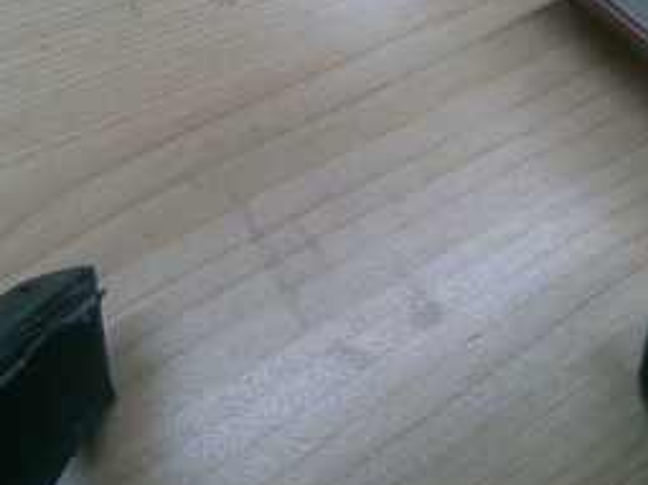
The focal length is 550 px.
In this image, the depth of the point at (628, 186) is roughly 116mm.
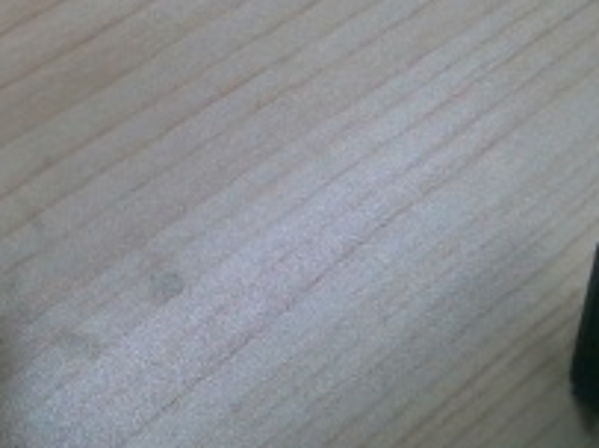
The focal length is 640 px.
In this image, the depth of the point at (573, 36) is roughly 135mm.
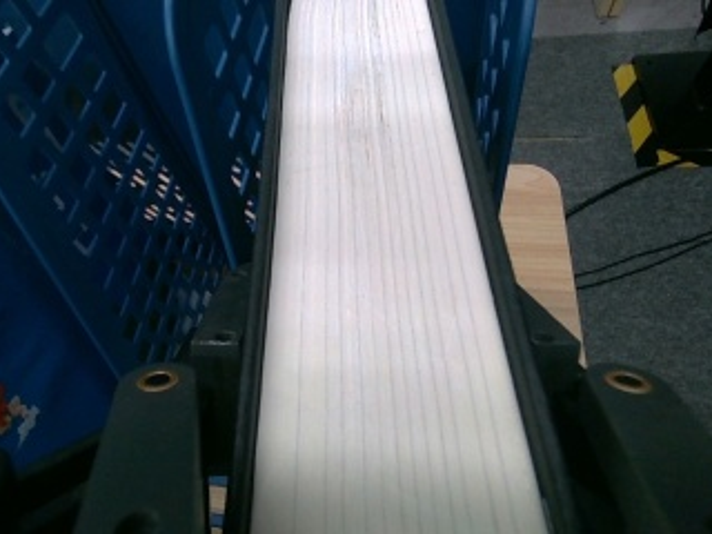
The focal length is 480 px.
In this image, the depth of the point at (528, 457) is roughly 65mm.
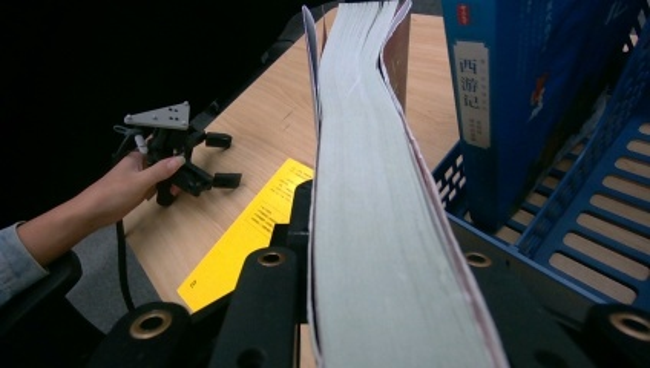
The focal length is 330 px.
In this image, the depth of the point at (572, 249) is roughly 284mm.
